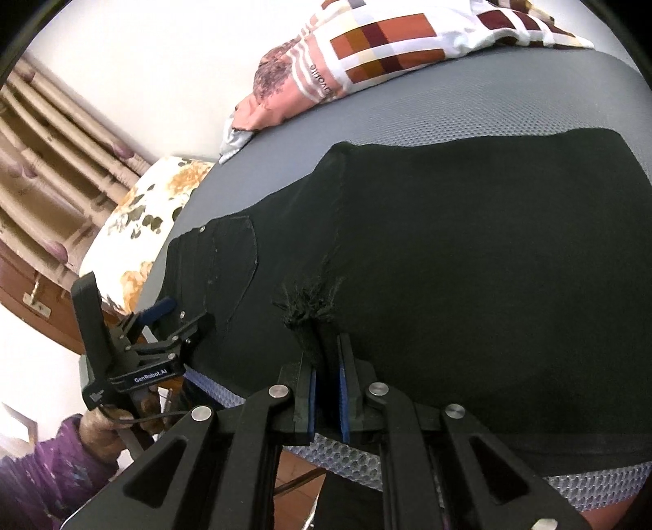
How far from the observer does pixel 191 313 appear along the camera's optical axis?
260mm

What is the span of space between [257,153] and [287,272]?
0.41 m

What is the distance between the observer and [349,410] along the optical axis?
7.0 cm

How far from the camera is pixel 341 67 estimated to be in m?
0.30

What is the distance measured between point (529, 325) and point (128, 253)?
0.90 metres

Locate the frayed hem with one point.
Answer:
(310, 304)

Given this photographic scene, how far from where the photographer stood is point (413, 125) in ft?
0.72

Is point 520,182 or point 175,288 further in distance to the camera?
point 175,288

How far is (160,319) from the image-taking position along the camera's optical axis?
0.955 ft

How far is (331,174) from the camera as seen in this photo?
0.20m

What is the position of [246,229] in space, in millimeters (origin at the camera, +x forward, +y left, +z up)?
(248, 75, 48)

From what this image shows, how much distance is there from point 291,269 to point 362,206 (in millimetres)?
69

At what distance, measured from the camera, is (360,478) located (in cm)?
9.8

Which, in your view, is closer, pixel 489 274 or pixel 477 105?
pixel 489 274

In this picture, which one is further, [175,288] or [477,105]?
[175,288]

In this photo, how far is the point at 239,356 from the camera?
0.602 ft

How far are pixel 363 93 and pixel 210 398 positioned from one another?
477mm

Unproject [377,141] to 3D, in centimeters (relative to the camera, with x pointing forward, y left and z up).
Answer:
(24.0, -6.2, 14.6)
